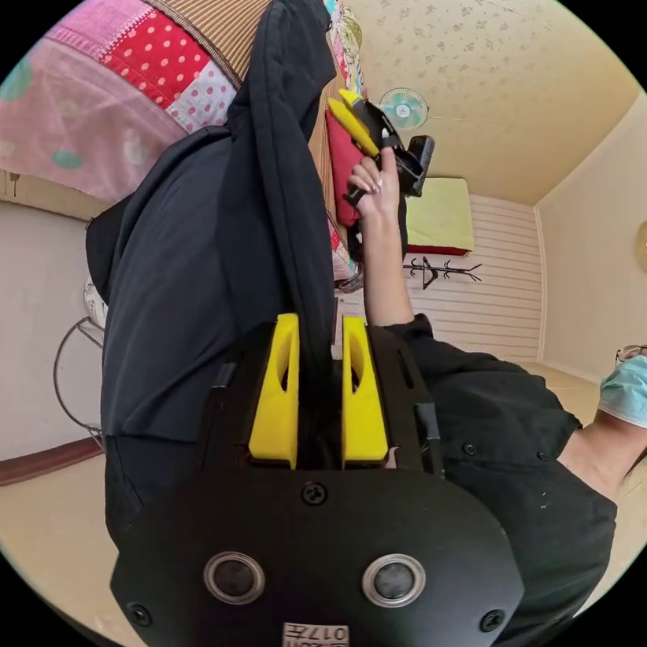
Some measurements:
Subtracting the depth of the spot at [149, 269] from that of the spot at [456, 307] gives 7.7 ft.
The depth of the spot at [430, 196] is 7.3 ft.
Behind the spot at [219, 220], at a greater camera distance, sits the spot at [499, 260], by 7.0 ft.
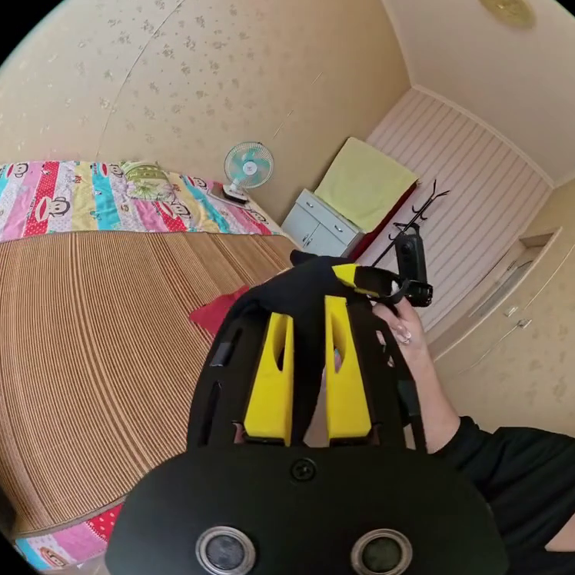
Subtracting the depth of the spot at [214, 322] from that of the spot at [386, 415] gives -1.9 ft.
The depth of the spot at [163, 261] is 2.4 ft.
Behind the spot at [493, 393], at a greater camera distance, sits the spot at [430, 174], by 4.5 ft.
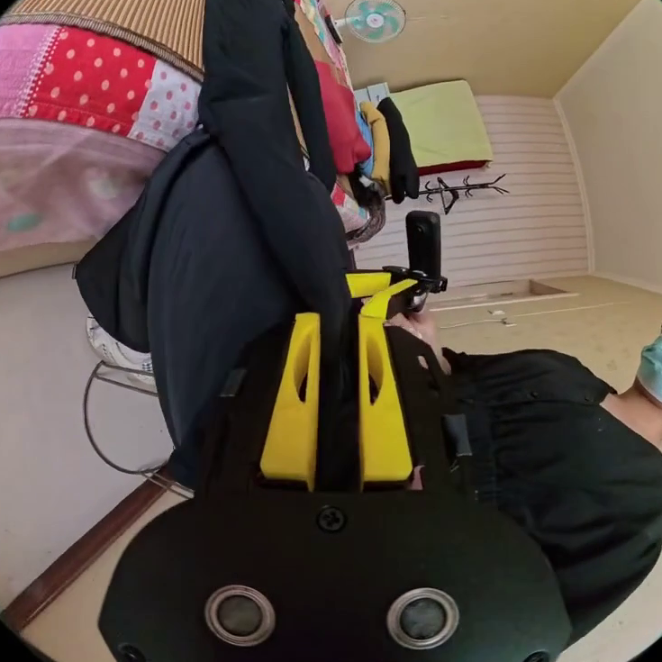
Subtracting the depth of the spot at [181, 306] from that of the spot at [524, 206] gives 6.2 ft.
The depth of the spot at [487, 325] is 4.6 ft.
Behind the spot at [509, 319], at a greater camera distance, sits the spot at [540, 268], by 2.8 ft.
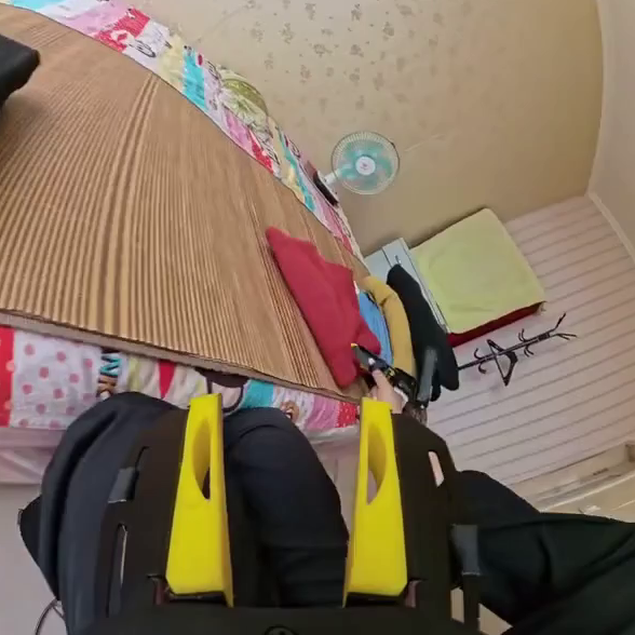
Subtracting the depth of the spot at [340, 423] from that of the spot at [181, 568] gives -2.0 ft.
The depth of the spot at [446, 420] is 8.0 ft.
